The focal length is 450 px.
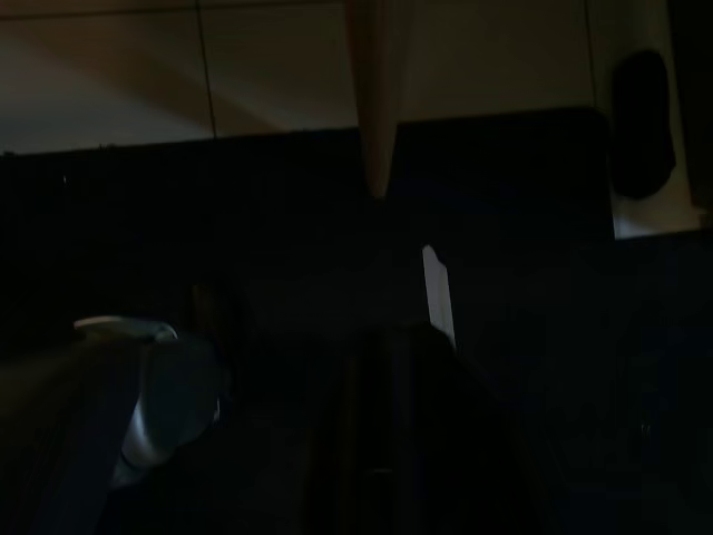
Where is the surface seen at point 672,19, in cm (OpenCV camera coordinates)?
(42.8, -32.6, 61.6)

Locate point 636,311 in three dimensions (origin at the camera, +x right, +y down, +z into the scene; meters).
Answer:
(0.386, 0.071, 0.622)

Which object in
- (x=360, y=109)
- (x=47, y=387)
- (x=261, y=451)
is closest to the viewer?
(x=47, y=387)

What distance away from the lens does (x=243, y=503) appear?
57.7cm

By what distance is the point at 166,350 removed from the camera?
11.04 inches

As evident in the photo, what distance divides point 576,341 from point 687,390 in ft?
0.565

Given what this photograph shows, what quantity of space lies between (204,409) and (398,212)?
0.362 meters

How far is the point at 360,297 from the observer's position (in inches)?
23.47

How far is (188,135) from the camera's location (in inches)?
23.11

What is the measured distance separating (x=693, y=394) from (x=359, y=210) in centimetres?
52.7

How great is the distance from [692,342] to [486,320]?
0.296 metres

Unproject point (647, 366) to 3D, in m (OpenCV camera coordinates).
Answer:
(0.402, 0.146, 0.622)

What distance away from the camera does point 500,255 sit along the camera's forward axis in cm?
60.7

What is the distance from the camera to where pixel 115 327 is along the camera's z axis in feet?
0.884

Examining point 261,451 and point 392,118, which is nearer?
point 392,118

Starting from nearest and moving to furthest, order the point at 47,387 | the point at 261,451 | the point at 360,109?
1. the point at 47,387
2. the point at 360,109
3. the point at 261,451

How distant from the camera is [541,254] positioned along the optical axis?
0.612 meters

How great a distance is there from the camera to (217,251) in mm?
587

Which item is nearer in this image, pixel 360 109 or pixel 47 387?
pixel 47 387

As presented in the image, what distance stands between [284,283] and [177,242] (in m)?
0.147

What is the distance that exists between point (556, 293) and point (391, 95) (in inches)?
15.95

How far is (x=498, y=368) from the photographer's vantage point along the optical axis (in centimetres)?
60.7

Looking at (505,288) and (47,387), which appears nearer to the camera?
(47,387)
